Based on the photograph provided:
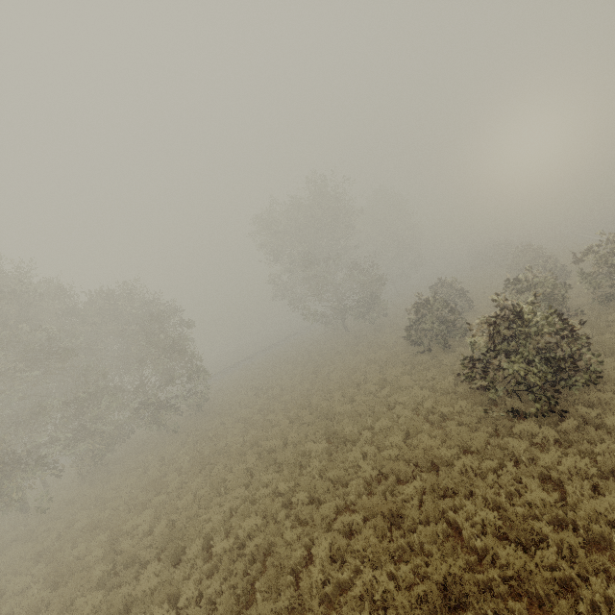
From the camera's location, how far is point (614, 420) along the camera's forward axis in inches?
305

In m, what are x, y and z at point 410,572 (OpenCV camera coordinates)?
(2.14, 5.48, 6.36)

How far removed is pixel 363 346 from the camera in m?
26.9

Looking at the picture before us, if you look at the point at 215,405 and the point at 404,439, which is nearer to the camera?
the point at 404,439

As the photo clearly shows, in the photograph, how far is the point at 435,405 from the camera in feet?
41.2

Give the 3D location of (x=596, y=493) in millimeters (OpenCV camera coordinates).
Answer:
(5954, 3834, 6340)

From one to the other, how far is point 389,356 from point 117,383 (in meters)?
19.9

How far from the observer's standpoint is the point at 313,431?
14391 millimetres

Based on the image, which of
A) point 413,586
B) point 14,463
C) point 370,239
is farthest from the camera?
point 370,239

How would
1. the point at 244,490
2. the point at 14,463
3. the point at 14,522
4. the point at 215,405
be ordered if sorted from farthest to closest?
the point at 215,405 → the point at 14,522 → the point at 14,463 → the point at 244,490

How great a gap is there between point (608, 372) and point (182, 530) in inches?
603

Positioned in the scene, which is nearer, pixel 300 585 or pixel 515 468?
pixel 300 585

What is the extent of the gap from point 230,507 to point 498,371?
411 inches

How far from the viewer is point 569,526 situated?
6055 mm

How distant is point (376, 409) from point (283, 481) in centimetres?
519

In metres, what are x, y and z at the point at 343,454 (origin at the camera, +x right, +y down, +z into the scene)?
(1.38, 5.61, 11.77)

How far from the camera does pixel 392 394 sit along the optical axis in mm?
14398

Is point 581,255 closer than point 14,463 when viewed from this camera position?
No

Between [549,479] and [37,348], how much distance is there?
78.2 feet
